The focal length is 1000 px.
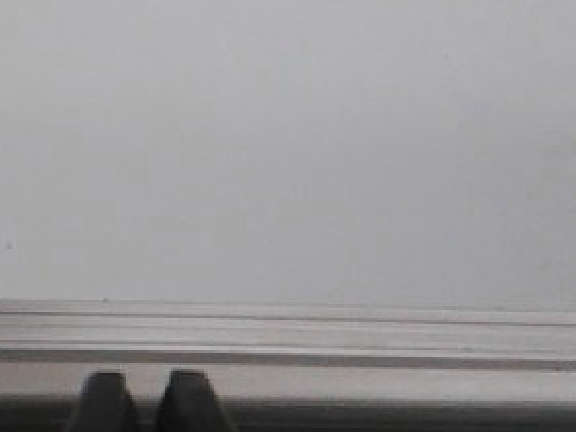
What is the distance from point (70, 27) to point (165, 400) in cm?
10.1

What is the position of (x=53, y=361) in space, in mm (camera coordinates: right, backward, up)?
(-42, -180, -26)

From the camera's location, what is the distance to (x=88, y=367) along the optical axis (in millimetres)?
176

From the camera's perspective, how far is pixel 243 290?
0.187 m

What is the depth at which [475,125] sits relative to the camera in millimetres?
198

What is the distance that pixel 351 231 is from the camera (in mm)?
192

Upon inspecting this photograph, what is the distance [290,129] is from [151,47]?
3.1 cm

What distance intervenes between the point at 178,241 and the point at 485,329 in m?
0.059

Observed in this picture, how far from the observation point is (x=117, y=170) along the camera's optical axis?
18.5 cm

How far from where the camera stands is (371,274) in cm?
19.2

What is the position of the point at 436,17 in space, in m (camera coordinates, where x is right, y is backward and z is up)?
(0.028, -0.198, 0.038)

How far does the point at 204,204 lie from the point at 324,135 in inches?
1.04

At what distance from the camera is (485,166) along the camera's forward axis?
0.648ft

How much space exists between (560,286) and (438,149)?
0.034 meters

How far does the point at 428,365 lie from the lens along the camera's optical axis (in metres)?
0.194

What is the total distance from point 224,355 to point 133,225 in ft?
0.096

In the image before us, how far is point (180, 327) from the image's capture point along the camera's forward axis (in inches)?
7.27

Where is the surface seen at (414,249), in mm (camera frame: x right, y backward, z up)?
(23, -194, -6)
